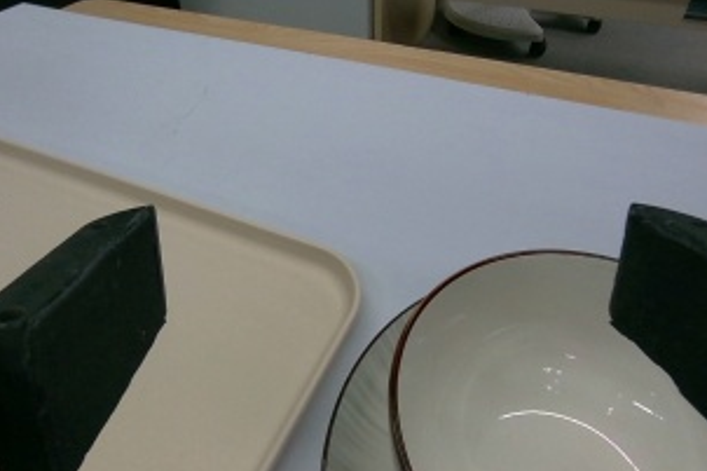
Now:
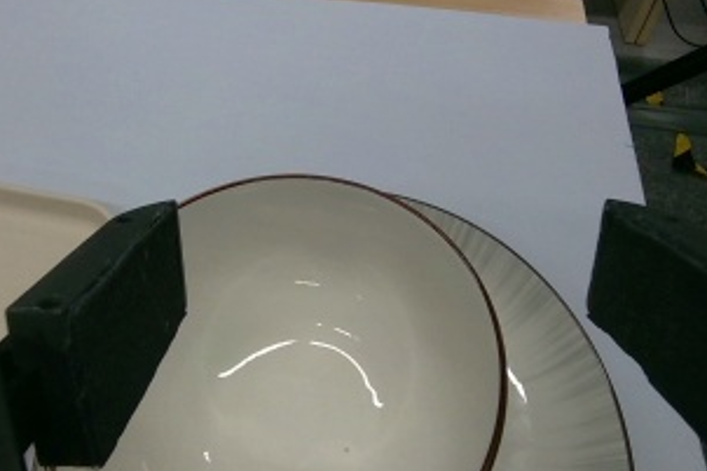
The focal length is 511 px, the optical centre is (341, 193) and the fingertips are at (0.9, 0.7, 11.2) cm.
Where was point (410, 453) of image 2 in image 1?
out of view
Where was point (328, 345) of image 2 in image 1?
[576, 420]
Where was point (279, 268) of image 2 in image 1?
[539, 339]
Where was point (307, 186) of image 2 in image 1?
[579, 262]
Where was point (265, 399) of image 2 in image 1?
[516, 464]
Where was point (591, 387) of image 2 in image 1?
out of view
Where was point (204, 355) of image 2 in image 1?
[465, 407]
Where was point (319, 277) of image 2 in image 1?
[577, 351]
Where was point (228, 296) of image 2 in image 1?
[488, 361]
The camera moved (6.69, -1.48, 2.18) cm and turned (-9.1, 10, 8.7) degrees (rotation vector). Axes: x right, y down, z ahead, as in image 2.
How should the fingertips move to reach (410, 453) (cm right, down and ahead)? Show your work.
Match in image 1: out of view, so can't triangulate
Estimated depth ≈ 16.0 cm
Right of the camera = (x - centre x) * depth / focal length = (410 - 341) * 16.0 / 511 = 2.2 cm
Down from the camera = (y - centre y) * depth / focal length = (453 - 193) * 16.0 / 511 = 8.1 cm
From the fingertips = (right, down, depth) - fingertips = (2.2, 8.1, 16.0) - (0.9, 0.7, 11.2) = (1.3, 7.4, 4.8) cm
Would closing now pinch that exact spot? no
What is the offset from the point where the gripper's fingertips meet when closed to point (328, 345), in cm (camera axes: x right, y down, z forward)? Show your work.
Match in image 1: (576, 420)
Lens distortion: small
Without the rotation = (576, 420) rotated by (9.1, -10, -8.7) degrees = (489, 291)
Shift in x = 489 - 328 = 161 px
Pixels from centre = 489 - 341 = 148 px
Depth = (focal length * move right - pixels from centre * move ahead) / shift = (511 * 6.69 - 148 * 2.18) / 161 = (3418.59 - 322.64) / 161 = 3095.95 / 161 = 19.2 cm
Right of the camera = (x - centre x) * depth / focal length = (328 - 341) * 19.2 / 511 = -0.5 cm
Down from the camera = (y - centre y) * depth / focal length = (345 - 193) * 19.2 / 511 = 5.7 cm
From the fingertips = (right, down, depth) - fingertips = (-0.5, 5.7, 19.2) - (0.9, 0.7, 11.2) = (-1.4, 5.0, 8.0) cm
Would closing now pinch that exact spot? no
